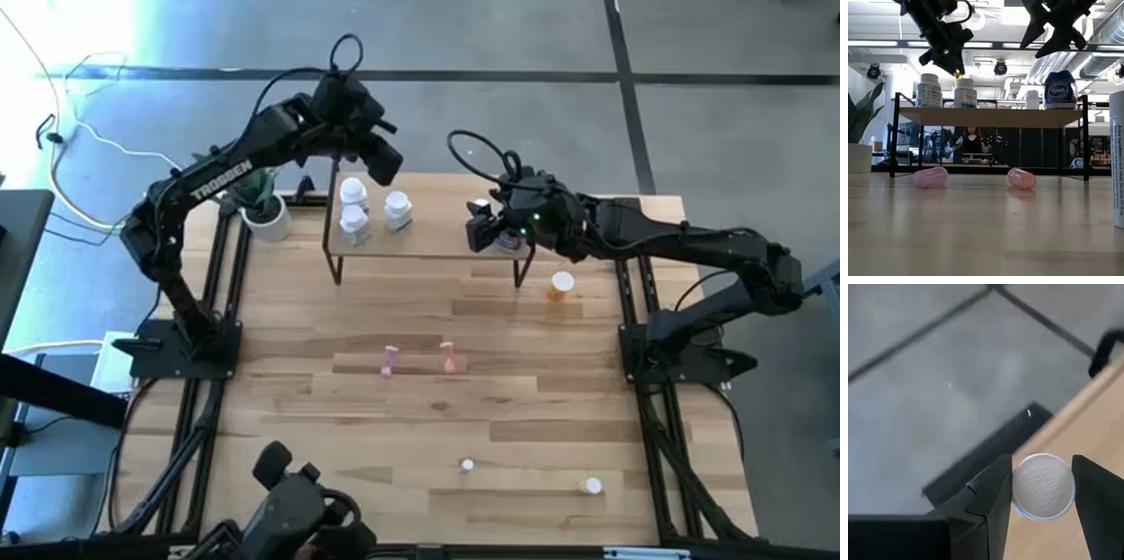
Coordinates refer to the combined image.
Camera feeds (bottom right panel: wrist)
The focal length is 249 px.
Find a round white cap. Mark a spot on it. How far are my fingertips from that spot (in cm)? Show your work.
Where the fingertips would meet: pixel (1046, 467), depth ≈ 11.0 cm
Round white cap: pixel (1043, 485), depth ≈ 9.5 cm
Forward = object depth - fingertip depth = 9.5 - 11.0 = -1.5 cm
Right of the fingertips ≈ -0.2 cm
Down from the fingertips ≈ 0.4 cm
Total distance = sqrt(forward^2 + right^2 + down^2) = sqrt((-1.5)^2 + (-0.2)^2 + 0.4^2) = 1.6 cm
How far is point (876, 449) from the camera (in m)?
1.26
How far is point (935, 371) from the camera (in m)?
1.48
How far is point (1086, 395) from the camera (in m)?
0.28
